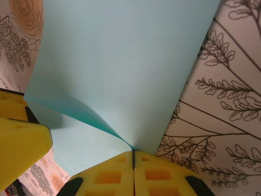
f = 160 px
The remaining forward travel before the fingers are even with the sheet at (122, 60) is 0.7 cm.
